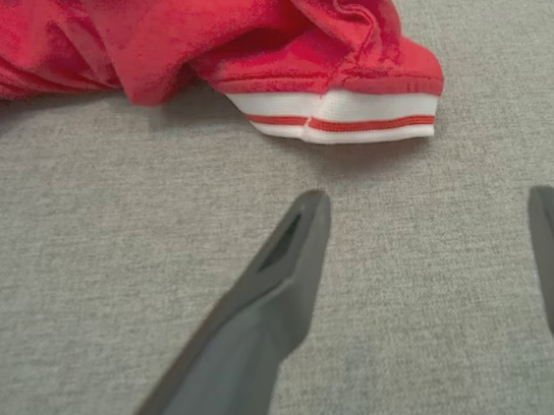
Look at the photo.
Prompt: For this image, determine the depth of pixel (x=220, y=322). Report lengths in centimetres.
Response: I'd say 7.9 centimetres.

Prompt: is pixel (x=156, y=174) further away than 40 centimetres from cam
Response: no

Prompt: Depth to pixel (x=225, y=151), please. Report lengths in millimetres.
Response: It's about 197 millimetres away.

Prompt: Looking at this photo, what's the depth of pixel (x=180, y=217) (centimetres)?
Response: The camera is 18.0 centimetres from pixel (x=180, y=217).

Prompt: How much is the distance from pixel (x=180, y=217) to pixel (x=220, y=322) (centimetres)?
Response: Straight line: 10.4 centimetres.

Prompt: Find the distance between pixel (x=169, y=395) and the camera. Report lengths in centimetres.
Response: 7.0 centimetres.

